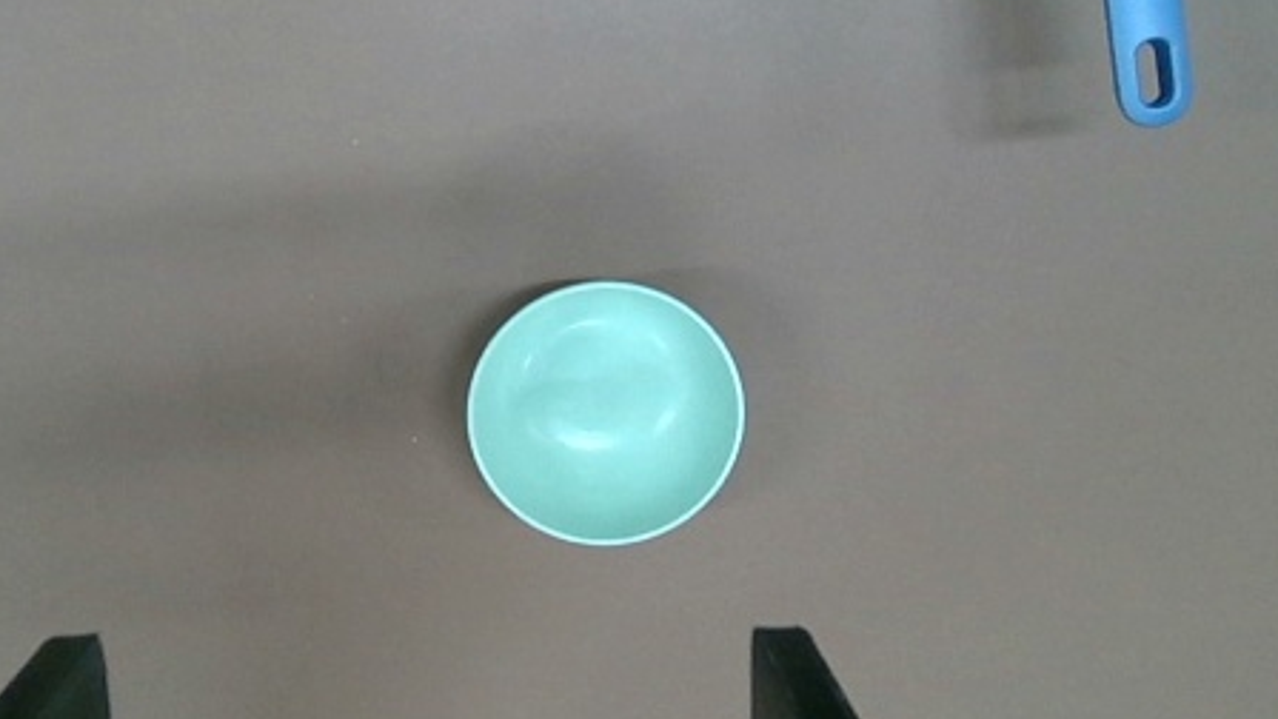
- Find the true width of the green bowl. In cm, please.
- 13.8 cm
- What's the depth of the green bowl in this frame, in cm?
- 58.8 cm
